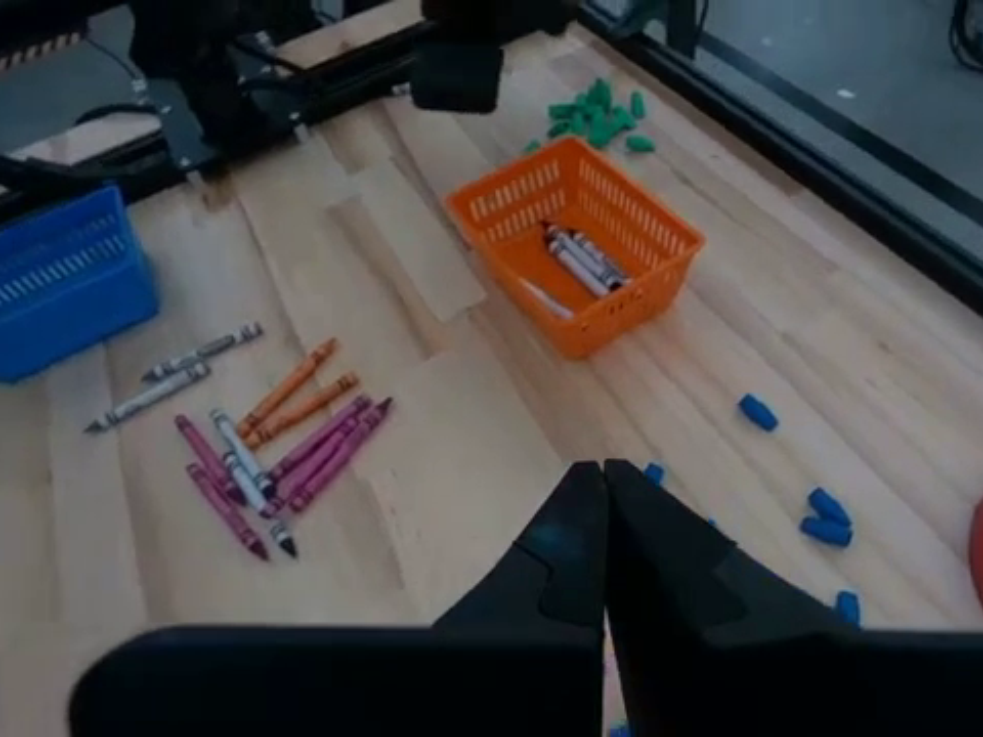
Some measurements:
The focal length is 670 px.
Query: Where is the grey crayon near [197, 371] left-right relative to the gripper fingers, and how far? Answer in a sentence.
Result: For the fingers to line up with the grey crayon near [197, 371], the hand should shift 9.9 inches left.
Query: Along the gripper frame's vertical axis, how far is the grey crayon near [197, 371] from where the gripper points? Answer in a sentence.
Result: In the end effector's frame, the vertical correction needed to align with the grey crayon near [197, 371] is 4.4 inches down.
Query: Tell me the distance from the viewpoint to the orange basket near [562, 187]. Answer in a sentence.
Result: Looking through the camera, the orange basket is about 20.1 inches away.
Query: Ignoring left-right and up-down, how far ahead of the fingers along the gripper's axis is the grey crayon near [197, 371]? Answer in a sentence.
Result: In the pointing direction, the distance still to close between the jaws and the grey crayon near [197, 371] is 13.7 inches.
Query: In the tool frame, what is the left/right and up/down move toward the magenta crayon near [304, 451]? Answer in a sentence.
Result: Aligning the claw with the magenta crayon near [304, 451] in the tool frame takes 6.2 inches left and 5.5 inches down.
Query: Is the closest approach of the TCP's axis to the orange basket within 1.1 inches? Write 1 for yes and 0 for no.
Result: 1
